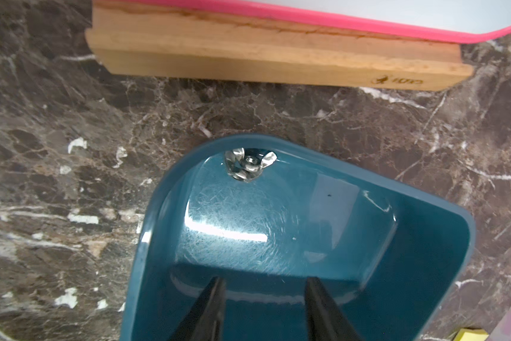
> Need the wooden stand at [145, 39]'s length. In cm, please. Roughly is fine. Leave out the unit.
19
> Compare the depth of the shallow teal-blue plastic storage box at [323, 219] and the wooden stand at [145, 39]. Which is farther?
shallow teal-blue plastic storage box
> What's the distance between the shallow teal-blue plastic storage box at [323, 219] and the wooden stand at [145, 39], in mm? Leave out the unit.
182
